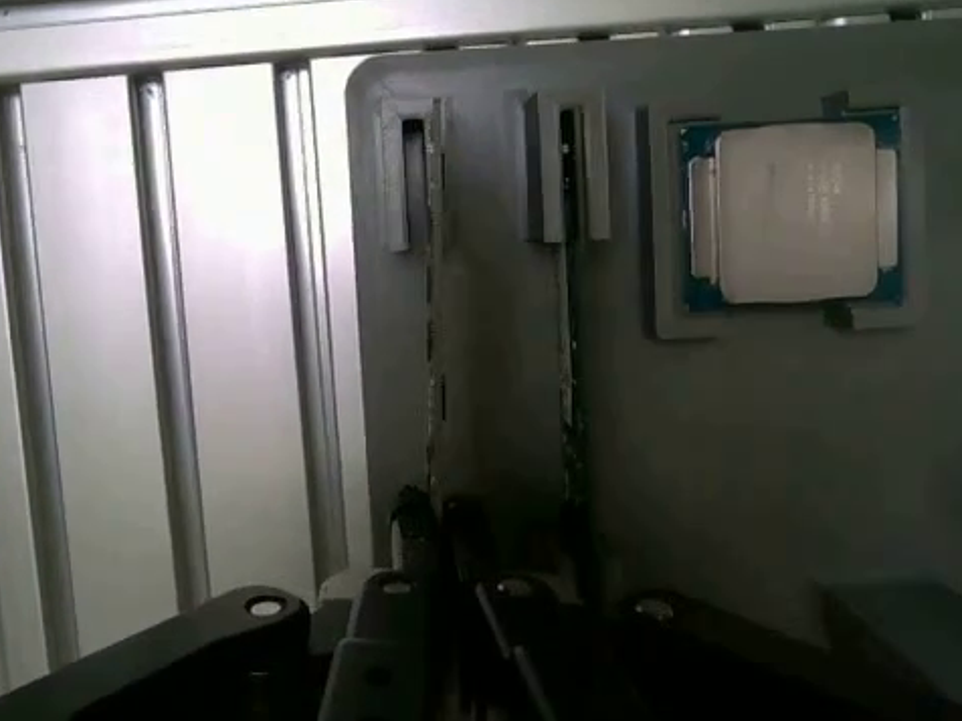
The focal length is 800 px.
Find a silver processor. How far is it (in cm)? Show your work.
Position in the image: (791, 211)
Edge pixels: (689, 218), (897, 202)
Apparent size = √((897 - 689)² + (218 - 202)²) = 209 px
Physical size ≈ 4.9 cm
Distance from the camera = focal length · physical size / apparent size = 800 · 4.9 / 209 = 18.8 cm
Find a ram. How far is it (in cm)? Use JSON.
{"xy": [431, 376], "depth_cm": 19.1}
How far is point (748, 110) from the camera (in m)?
0.192
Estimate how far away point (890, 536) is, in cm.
20.1
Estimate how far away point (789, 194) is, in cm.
18.4
